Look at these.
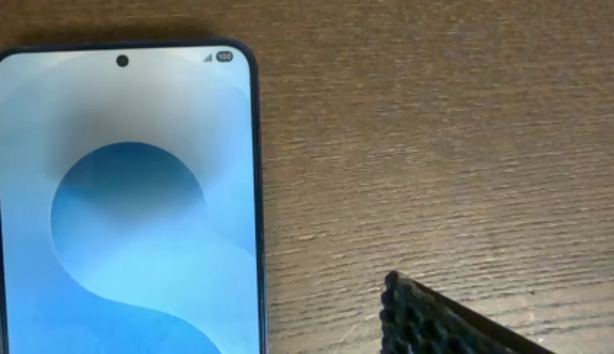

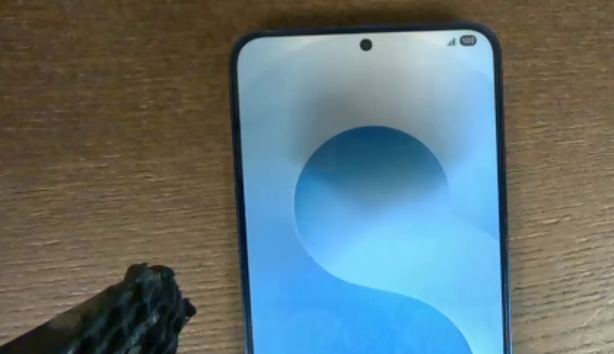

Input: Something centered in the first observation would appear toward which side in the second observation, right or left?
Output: right
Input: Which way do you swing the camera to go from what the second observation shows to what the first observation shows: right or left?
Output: right
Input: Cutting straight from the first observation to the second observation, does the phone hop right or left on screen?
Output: right
